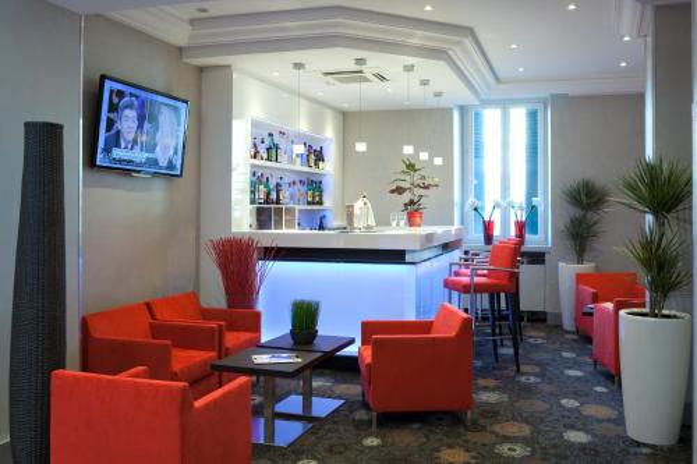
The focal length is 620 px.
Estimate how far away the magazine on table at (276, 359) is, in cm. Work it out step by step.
Endpoints: (251, 359), (301, 357)
Real span: about 34.1 cm
Span in the image = sqrt((301 - 251)^2 + (359 - 357)^2) = 50 px
Distance from the camera = focal length * real span / span in the image = 620 * 34.1 / 50 = 422.8 cm
